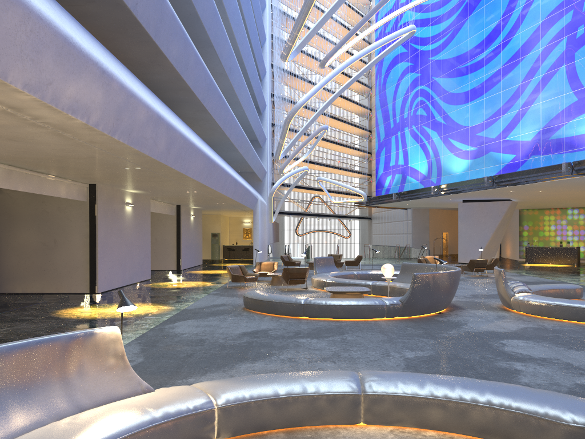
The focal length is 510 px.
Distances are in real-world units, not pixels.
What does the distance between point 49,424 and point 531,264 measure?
3246cm

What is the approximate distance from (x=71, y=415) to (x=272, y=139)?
137ft

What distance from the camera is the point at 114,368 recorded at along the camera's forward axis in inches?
173

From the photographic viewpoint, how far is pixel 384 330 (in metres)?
9.59

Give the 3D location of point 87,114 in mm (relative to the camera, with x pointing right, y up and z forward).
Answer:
(-2991, 1787, 7374)

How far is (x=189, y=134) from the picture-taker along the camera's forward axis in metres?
13.4

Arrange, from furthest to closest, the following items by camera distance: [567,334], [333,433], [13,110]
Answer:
[567,334], [13,110], [333,433]

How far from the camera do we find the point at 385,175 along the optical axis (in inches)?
1559

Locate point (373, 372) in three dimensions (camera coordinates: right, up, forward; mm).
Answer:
(813, -1353, 5056)

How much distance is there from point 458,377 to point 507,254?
1513 inches

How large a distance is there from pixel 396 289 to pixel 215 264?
1971 centimetres

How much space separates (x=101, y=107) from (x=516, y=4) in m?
24.7

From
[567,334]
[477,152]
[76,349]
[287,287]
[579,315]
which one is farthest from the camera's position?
[477,152]

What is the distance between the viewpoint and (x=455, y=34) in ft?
100

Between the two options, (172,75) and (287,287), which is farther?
(287,287)

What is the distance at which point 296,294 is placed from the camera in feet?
51.1

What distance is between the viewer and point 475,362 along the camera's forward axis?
23.5 feet

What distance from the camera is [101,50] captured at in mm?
7965

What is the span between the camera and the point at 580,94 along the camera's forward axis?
2176cm

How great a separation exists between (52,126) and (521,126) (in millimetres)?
23404

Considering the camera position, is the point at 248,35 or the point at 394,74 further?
the point at 394,74

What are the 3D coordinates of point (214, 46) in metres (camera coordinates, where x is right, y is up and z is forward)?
(-2.80, 6.82, 18.16)

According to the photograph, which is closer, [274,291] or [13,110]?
[13,110]
